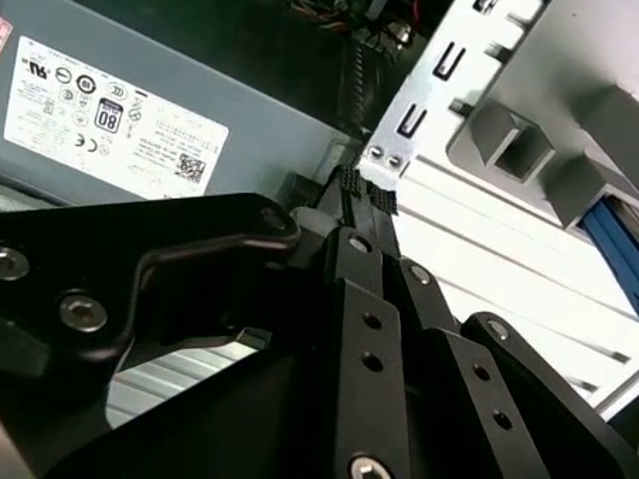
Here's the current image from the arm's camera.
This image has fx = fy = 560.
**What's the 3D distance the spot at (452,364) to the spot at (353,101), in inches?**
A string stretched from the spot at (452,364) to the spot at (353,101) would measure 6.4 in.

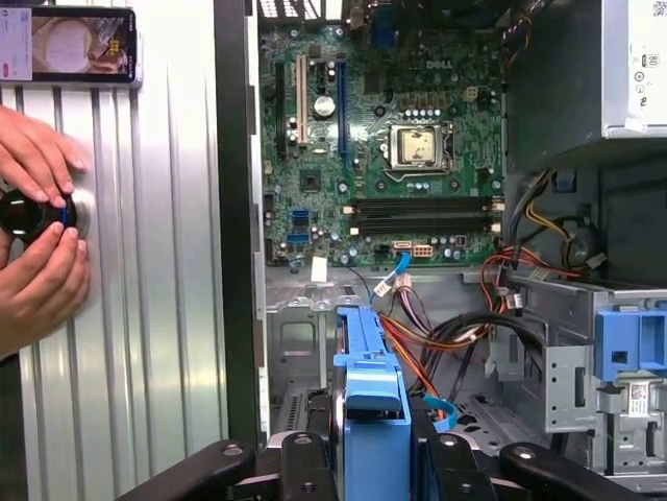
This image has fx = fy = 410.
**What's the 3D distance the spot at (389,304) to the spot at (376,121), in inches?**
A string stretched from the spot at (389,304) to the spot at (376,121) would measure 7.3 in.

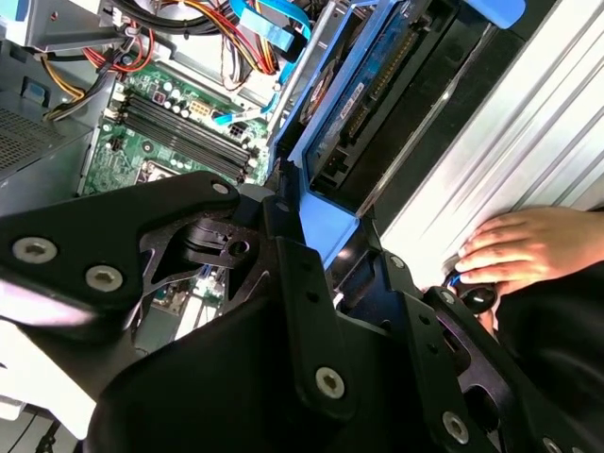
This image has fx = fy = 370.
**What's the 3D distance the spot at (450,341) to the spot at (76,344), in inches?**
A string stretched from the spot at (450,341) to the spot at (76,344) would measure 3.8 in.

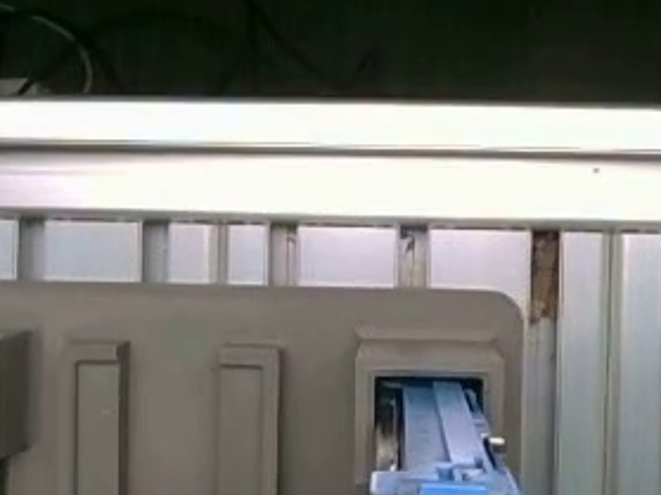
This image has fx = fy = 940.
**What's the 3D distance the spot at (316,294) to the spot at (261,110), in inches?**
A string stretched from the spot at (316,294) to the spot at (261,110) would measure 2.3 in.

